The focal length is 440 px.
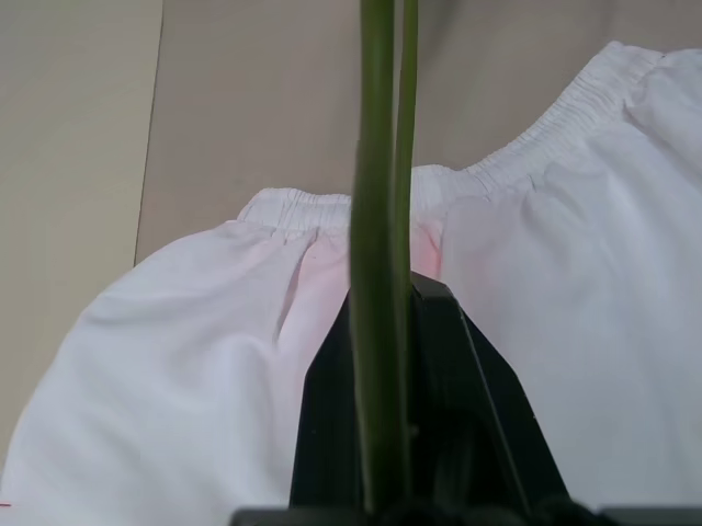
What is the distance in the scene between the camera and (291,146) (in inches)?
12.12

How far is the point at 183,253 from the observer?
27.1 cm

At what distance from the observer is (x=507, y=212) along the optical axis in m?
0.228

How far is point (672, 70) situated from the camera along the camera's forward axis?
0.200m

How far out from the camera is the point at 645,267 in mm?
196

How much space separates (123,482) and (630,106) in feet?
1.048

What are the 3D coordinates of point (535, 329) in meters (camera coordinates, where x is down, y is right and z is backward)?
(0.030, 0.085, -0.199)

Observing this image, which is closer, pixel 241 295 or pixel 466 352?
pixel 466 352

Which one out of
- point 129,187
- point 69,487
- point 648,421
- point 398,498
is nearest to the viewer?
point 398,498

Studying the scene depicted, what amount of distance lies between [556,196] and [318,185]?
0.470 ft

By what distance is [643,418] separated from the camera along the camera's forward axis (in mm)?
173

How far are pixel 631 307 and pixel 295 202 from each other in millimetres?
187

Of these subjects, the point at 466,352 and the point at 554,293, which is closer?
the point at 466,352

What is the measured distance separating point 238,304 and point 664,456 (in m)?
0.211

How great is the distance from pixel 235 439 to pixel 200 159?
217 millimetres

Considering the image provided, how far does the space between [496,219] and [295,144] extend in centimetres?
15.4

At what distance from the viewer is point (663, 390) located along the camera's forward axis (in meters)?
0.175

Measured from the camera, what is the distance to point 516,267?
21.4cm

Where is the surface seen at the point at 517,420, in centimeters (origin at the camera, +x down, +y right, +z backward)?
(2.3, 2.4, -6.3)

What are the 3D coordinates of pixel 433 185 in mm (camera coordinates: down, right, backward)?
(-44, 46, -242)

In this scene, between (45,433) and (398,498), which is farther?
(45,433)

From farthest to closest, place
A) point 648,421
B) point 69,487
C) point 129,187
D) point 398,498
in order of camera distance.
point 129,187, point 69,487, point 648,421, point 398,498

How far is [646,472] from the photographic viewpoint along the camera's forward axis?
165mm
